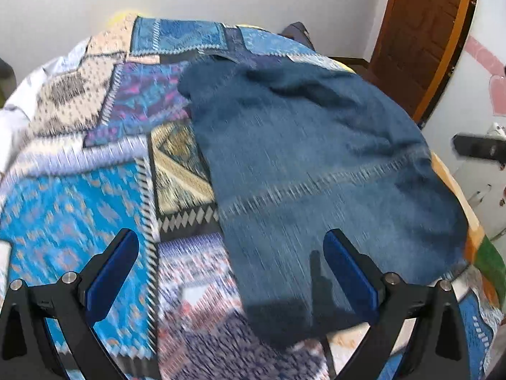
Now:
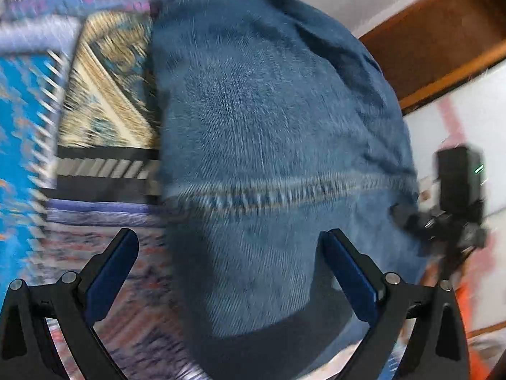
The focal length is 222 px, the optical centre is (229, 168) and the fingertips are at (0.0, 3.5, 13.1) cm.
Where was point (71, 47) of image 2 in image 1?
[147, 153]
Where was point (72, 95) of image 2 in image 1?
[158, 181]
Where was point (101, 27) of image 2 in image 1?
[161, 136]
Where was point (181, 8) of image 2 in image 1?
[200, 109]
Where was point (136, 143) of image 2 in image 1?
[205, 198]
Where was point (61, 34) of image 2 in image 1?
[136, 147]
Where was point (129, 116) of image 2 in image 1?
[197, 185]
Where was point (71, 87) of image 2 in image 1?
[156, 177]
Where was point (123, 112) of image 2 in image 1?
[193, 183]
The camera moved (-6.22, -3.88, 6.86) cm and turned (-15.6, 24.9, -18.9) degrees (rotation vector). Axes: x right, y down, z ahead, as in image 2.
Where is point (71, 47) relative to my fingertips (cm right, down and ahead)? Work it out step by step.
In image 1: (147, 153)
Lens distortion: too large to triangulate
Depth by eye ≈ 12.5 cm
Right of the camera ≈ -12.7 cm
Down from the camera ≈ -9.7 cm
Offset = (right, down, depth) − fingertips = (-12.7, -9.7, 12.5) − (0.0, 3.5, 13.1) = (-12.7, -13.2, -0.6) cm
If I closed now, would that point be between the fingertips? no
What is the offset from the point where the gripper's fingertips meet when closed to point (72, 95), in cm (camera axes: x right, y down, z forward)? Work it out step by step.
In image 1: (158, 181)
Lens distortion: too large to triangulate
Depth by eye ≈ 13.1 cm
Right of the camera ≈ -11.9 cm
Down from the camera ≈ -5.5 cm
Offset = (right, down, depth) − fingertips = (-11.9, -5.5, 13.1) − (0.0, 3.5, 13.1) = (-11.9, -9.0, 0.0) cm
If I closed now, would that point be between the fingertips? no
